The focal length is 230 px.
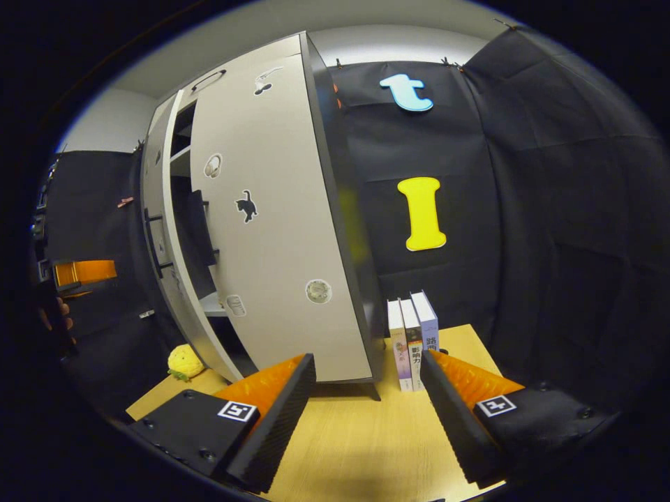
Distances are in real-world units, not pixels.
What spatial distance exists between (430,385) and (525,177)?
861 millimetres

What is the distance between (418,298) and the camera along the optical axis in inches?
20.84

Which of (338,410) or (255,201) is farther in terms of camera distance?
(338,410)

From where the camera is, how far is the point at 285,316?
384 mm

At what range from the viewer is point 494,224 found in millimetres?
762

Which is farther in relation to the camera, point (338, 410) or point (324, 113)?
point (338, 410)

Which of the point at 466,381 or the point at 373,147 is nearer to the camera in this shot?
the point at 466,381

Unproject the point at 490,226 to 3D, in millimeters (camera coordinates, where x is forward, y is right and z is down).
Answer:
(766, 647, -125)

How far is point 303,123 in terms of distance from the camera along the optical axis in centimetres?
31.4

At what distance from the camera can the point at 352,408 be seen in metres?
0.414

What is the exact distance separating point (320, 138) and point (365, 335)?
15.41 inches

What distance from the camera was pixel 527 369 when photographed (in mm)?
550

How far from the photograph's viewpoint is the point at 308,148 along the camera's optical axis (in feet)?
1.058

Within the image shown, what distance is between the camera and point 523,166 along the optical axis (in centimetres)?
53.1

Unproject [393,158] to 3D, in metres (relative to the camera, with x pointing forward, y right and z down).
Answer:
(0.756, 0.211, -0.400)

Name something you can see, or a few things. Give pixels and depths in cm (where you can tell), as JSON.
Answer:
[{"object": "shoe cabinet", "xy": [277, 231], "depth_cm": 35.2}, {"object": "table", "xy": [361, 446]}]

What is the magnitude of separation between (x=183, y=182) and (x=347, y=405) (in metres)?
0.870

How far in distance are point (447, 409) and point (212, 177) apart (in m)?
0.462
